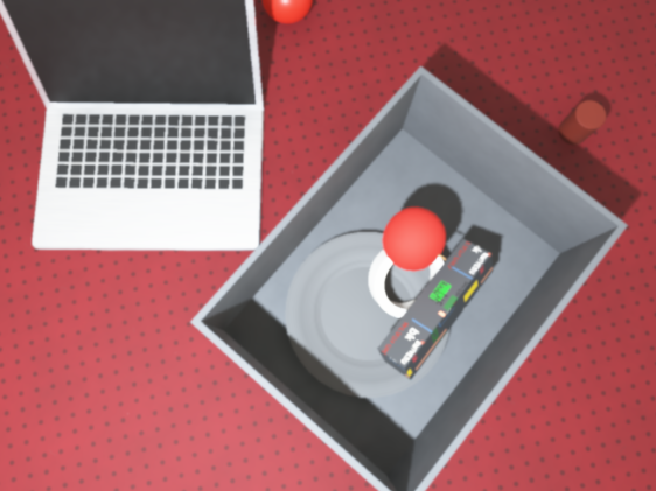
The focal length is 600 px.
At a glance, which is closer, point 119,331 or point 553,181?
point 553,181

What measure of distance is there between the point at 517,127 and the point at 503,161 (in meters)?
0.167

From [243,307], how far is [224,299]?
0.463 ft

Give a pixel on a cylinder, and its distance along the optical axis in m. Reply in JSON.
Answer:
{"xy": [581, 123], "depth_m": 0.820}

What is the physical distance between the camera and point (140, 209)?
83.6 centimetres

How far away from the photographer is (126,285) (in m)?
0.826

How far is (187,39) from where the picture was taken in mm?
768

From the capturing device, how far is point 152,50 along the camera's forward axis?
78.2 centimetres

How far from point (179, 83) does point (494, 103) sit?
0.458 meters

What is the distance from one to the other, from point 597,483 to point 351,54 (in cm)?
68.5

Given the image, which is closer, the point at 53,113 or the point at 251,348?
the point at 251,348

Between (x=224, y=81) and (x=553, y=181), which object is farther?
(x=224, y=81)

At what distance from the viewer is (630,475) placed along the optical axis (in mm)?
789

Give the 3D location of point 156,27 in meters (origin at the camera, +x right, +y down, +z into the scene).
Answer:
(-0.216, -0.276, 0.753)

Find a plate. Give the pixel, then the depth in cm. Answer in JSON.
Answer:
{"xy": [350, 316], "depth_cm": 81.6}

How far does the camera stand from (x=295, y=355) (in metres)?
0.809

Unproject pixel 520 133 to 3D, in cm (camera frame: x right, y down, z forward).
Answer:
(28.2, -16.5, 88.2)

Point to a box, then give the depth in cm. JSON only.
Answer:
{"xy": [437, 308], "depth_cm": 72.5}

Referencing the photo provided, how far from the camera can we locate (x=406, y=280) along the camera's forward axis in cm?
82.5

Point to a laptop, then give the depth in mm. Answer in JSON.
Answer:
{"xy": [142, 113], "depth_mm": 864}

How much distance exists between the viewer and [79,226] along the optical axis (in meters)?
0.829
